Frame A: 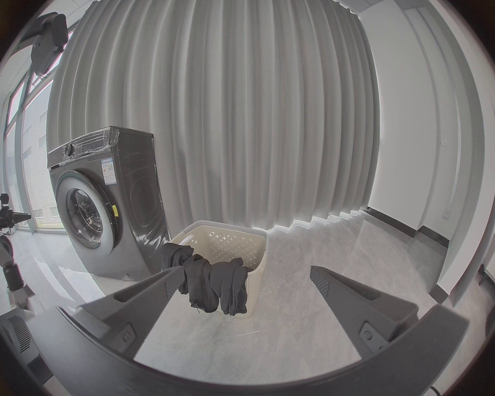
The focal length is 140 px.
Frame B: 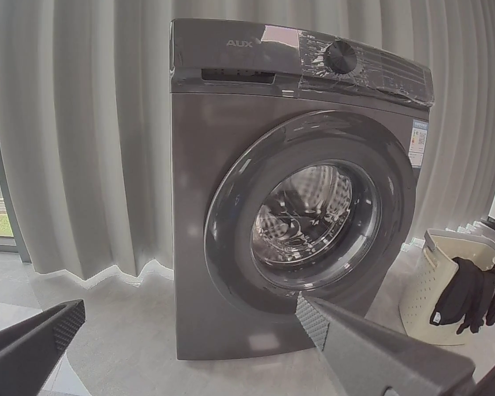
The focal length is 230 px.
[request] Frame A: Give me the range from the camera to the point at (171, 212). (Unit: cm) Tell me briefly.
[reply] 95.2 centimeters or so.
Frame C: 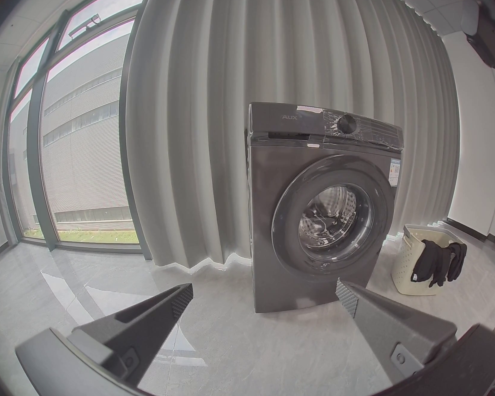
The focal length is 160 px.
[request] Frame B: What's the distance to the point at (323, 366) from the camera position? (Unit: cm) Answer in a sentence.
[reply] I'd estimate 63.8 centimeters.
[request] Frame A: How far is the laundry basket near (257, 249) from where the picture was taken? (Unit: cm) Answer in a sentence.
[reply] I'd say 62.4 centimeters.
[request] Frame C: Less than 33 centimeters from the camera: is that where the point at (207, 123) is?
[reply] no
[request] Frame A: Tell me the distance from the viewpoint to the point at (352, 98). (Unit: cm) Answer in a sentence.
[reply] The depth is 93.8 centimeters.
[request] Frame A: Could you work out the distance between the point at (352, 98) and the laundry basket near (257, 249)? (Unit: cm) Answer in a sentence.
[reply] That's roughly 156.1 centimeters.
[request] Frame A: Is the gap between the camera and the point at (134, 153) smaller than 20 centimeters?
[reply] no
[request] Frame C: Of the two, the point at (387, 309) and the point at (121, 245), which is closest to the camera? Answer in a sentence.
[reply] The point at (387, 309) is nearer the lens.
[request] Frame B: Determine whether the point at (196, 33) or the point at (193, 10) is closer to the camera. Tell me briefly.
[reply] Closer: the point at (196, 33)
